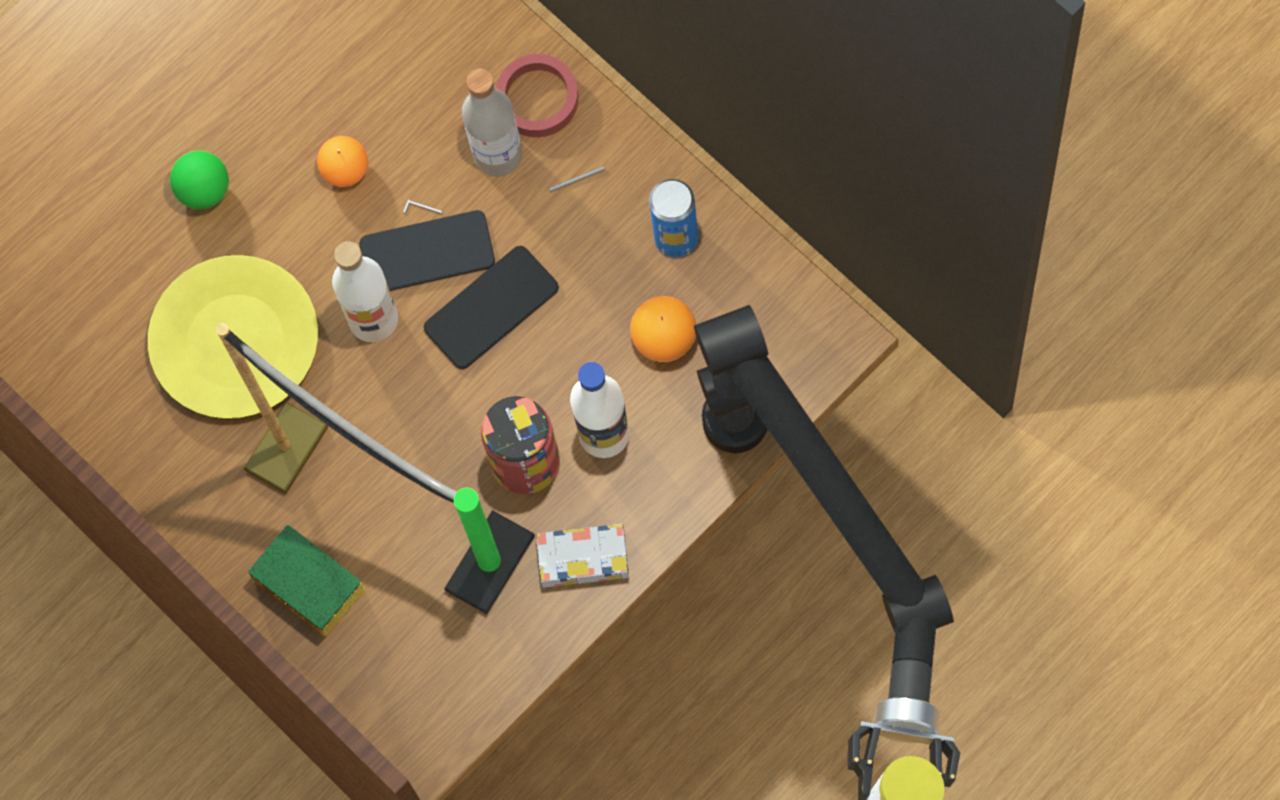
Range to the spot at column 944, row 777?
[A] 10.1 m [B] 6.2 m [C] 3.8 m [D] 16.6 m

[C]

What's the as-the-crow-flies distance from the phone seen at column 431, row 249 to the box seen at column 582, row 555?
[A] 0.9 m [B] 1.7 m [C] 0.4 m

[C]

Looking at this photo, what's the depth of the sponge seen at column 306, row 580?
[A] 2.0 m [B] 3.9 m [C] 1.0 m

[B]

